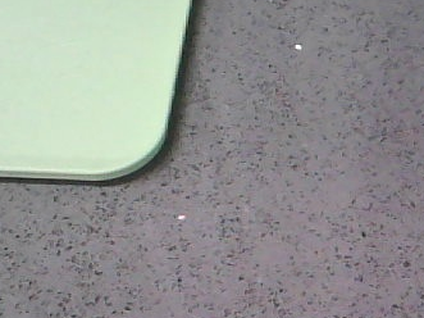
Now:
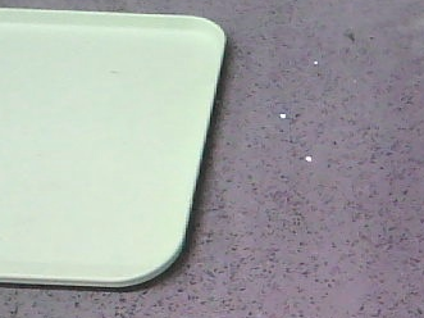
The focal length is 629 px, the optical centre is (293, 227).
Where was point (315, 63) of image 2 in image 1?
out of view
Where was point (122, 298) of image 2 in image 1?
[103, 192]
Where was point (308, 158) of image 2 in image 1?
[297, 46]
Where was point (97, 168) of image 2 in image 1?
[72, 57]
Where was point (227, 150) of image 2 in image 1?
[211, 38]
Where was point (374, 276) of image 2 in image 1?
[367, 169]
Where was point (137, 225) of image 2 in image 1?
[116, 116]
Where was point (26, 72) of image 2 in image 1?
out of view
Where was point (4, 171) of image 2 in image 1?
out of view
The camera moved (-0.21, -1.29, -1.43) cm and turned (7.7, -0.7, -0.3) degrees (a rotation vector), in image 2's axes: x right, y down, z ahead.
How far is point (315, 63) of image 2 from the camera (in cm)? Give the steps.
Same point in image 1: out of view, so can't triangulate
Estimated depth ≈ 49.1 cm
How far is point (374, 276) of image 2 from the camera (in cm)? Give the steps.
Same point in image 1: (367, 169)
Lens distortion: small
Corrected for the turn = (367, 169) rotated by (-7.7, 0.7, 0.3) degrees = (375, 254)
Disparity in y = 254 - 276 = -22 px
Pixels from centre = 254 - 227 = 27 px
Depth = (focal length * move down - pixels from centre * move ahead) / disparity = (629 * (-1.29) - 27 * (-1.43)) / (-22) = (-811.41 - (-38.61)) / (-22) = -772.8 / (-22) = 35.1 cm
